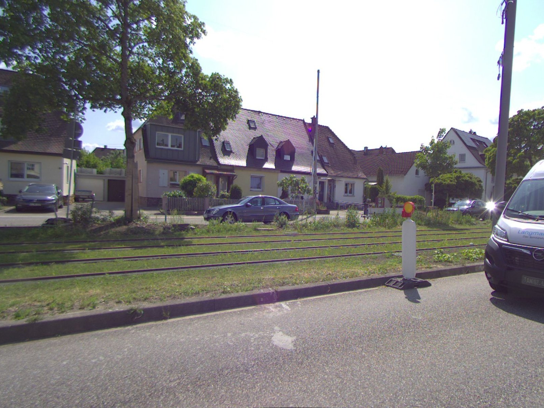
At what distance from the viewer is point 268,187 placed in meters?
31.8

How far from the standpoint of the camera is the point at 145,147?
88.2 ft

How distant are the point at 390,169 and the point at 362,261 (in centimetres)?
3811

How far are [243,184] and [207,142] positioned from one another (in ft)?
15.3

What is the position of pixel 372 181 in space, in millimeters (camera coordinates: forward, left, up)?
(39879, -12152, 2611)

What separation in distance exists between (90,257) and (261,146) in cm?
2545

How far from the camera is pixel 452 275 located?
666 cm

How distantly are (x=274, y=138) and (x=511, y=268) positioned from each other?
30.1 m

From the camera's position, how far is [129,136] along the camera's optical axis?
13.4m

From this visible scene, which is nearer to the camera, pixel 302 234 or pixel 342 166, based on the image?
pixel 302 234

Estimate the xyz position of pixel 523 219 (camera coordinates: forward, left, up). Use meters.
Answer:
(5.49, -4.32, -0.25)

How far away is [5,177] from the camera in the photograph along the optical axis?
22.9 metres

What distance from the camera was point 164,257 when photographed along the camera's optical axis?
319 inches

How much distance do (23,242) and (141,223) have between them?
3915 mm

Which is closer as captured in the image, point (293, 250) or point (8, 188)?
point (293, 250)

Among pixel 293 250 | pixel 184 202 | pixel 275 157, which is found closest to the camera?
pixel 293 250

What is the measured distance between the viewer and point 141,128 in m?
28.0

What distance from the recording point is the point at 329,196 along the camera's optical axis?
3566 centimetres

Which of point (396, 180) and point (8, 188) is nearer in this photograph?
point (8, 188)

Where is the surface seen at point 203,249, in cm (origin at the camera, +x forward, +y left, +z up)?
(891, 178, -115)

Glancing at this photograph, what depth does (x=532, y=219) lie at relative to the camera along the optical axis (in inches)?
210

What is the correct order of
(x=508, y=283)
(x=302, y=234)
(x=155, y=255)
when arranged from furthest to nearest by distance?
(x=302, y=234) → (x=155, y=255) → (x=508, y=283)

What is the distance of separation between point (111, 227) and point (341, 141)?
32050 millimetres
